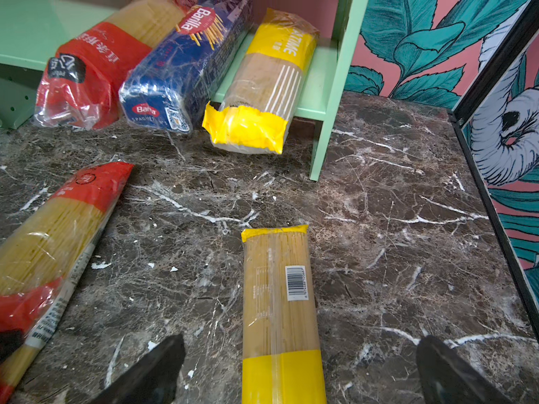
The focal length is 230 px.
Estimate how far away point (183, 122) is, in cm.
22.0
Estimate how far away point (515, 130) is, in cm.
45.4
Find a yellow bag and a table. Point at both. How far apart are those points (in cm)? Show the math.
Yellow bag: pixel (279, 287), depth ~ 26.4 cm
Table: pixel (384, 233), depth ~ 35.2 cm
Offset across the image ~ 15.8 cm
Depth offset = 35.2 - 26.4 = 8.8 cm
Straight-line distance = sqrt(offset across the image**2 + depth offset**2) = sqrt(15.8**2 + 8.8**2) = 18.1 cm
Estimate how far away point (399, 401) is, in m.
0.25
